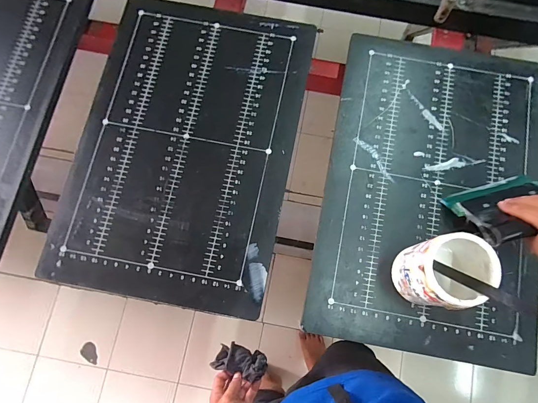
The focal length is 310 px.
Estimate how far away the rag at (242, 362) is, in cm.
57.9
